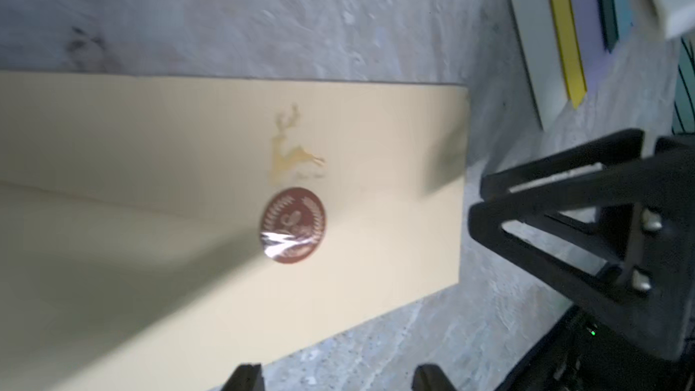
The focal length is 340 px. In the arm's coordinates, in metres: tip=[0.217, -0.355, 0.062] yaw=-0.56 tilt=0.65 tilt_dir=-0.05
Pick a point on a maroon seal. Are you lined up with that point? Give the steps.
Maroon seal: at (292, 225)
Spot straight below the gripper: (266, 298)
Gap right in the picture ≈ 0.012 m
Gap up in the picture ≈ 0.028 m
Picture right, in the arm's axes = (cos(yaw), sin(yaw)) = (cos(-0.56), sin(-0.56)) = (0.847, -0.531)
Picture up, in the arm's axes = (-sin(yaw), cos(yaw)) = (0.531, 0.847)
Move = gap right × picture right + gap up × picture up = 0.012 × (0.847, -0.531) + 0.028 × (0.531, 0.847) = (0.025, 0.017) m
Goal = tip + move = (0.217, -0.355) + (0.025, 0.017) = (0.242, -0.338) m
Distance to move = √(0.025² + 0.017²) = 0.030 m
Lined up (within 0.02 m)? 0.030 ≥ 0.02, so no
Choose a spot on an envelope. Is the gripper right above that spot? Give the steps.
Envelope: at (124, 193)
Spot straight below the gripper: (266, 298)
Gap right in the picture ≈ -0.046 m
Gap up in the picture ≈ 0.047 m
Picture right, in the arm's axes = (cos(yaw), sin(yaw)) = (cos(-0.56), sin(-0.56)) = (0.847, -0.531)
Picture up, in the arm's axes = (-sin(yaw), cos(yaw)) = (0.531, 0.847)
Move = gap right × picture right + gap up × picture up = -0.046 × (0.847, -0.531) + 0.047 × (0.531, 0.847) = (-0.014, 0.064) m
Goal = tip + move = (0.217, -0.355) + (-0.014, 0.064) = (0.203, -0.291) m
Distance to move = √((-0.014)² + 0.064²) = 0.066 m
Lined up (within 0.02 m)? 0.066 ≥ 0.02, so no
